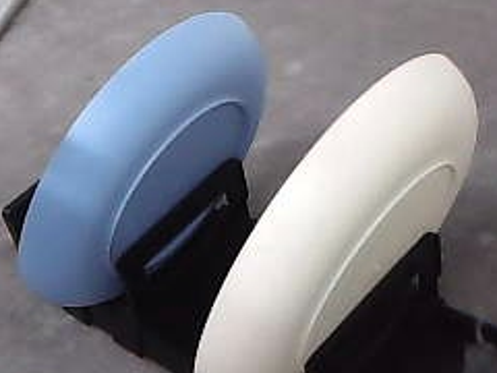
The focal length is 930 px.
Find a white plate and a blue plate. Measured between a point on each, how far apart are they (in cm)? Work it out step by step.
White plate: at (377, 183), depth ≈ 38.2 cm
Blue plate: at (179, 110), depth ≈ 48.3 cm
Difference in the image plane ≈ 8.5 cm
Depth difference = 48.3 − 38.2 = 10.1 cm
Straight-line distance = √(difference in the image plane² + depth difference²) = √(8.5² + 10.1²) = 13.2 cm
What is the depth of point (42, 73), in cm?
87.4
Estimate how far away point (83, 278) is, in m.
0.516
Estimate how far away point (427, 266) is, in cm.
49.2
